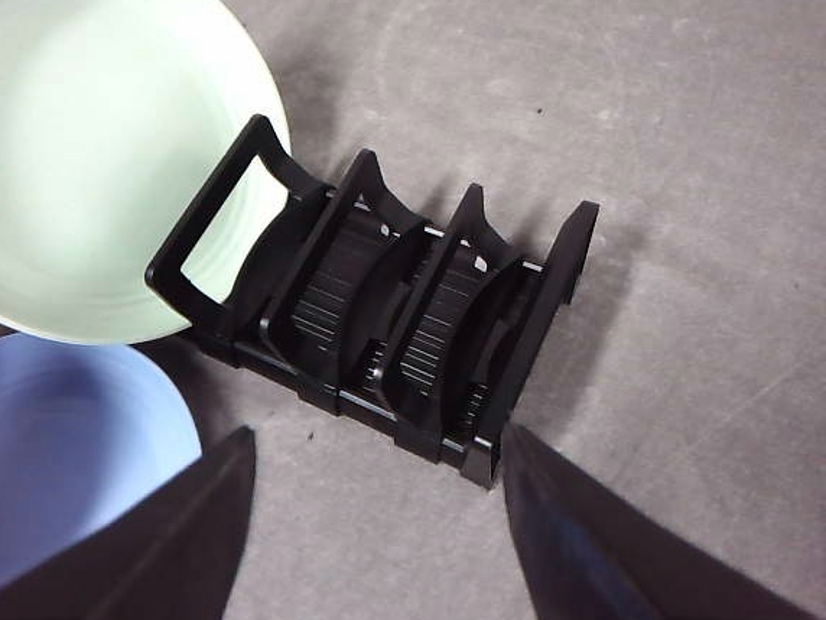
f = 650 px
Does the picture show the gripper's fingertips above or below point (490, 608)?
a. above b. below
a. above
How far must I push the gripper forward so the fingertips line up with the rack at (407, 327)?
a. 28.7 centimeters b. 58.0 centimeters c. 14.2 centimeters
c. 14.2 centimeters
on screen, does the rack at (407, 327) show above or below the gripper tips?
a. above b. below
a. above
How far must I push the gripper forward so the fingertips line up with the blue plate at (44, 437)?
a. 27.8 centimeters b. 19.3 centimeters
b. 19.3 centimeters
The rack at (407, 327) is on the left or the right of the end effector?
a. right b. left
a. right
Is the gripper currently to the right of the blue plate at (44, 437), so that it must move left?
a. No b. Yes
b. Yes
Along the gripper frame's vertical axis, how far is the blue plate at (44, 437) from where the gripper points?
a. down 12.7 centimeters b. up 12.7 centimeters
a. down 12.7 centimeters
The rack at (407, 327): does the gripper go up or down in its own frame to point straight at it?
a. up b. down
b. down
